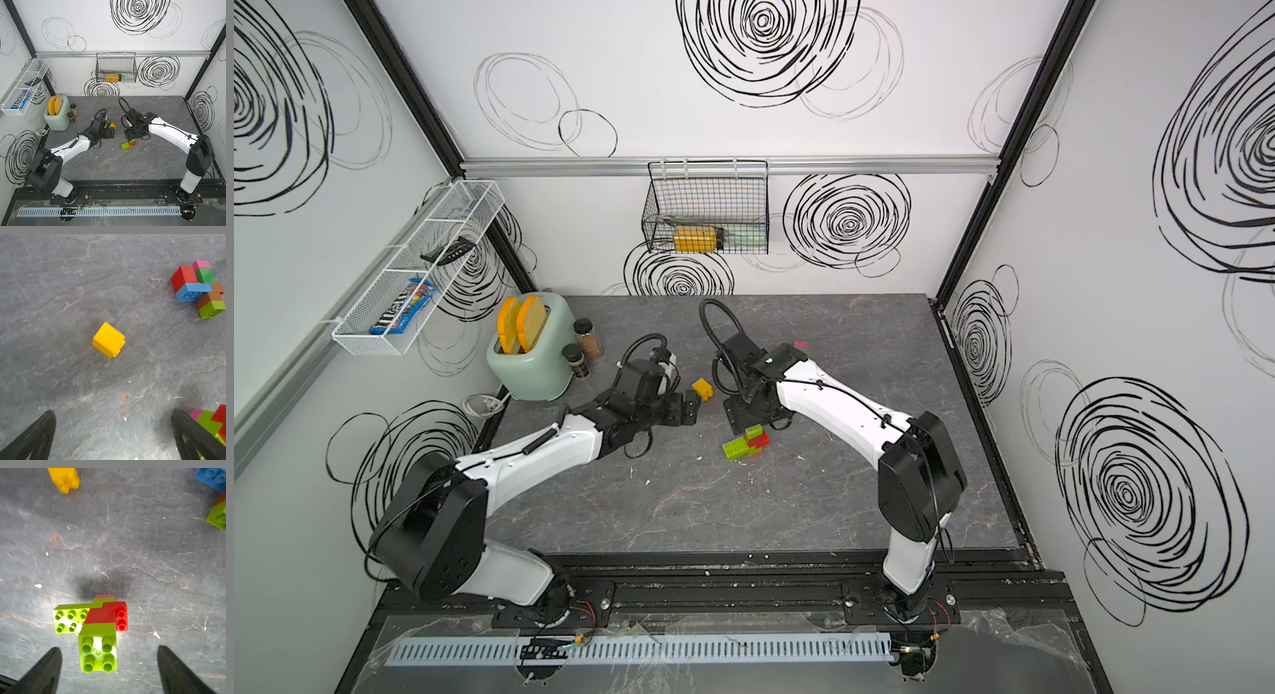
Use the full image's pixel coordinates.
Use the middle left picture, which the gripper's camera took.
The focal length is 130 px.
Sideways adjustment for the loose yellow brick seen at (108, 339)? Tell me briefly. Around 0.6 cm to the left.
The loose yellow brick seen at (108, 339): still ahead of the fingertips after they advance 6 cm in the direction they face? yes
